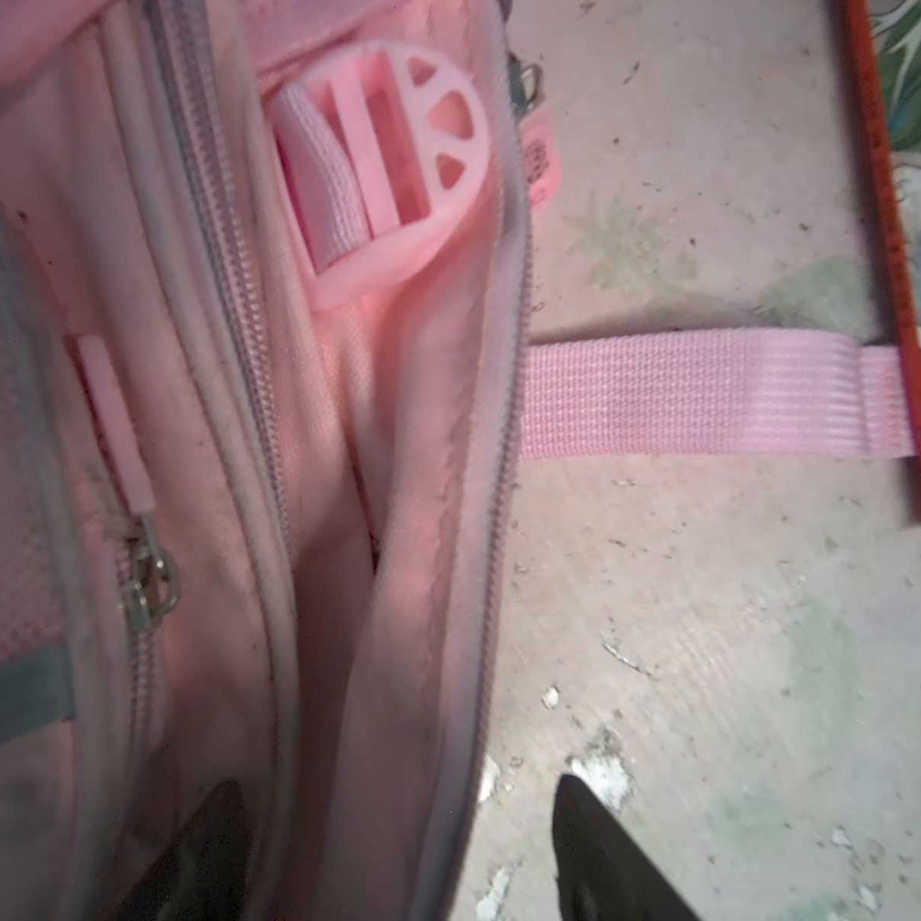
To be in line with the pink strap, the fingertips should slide 7.6 cm right.
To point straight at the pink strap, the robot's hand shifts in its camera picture up.
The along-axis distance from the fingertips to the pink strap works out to 6.0 cm.
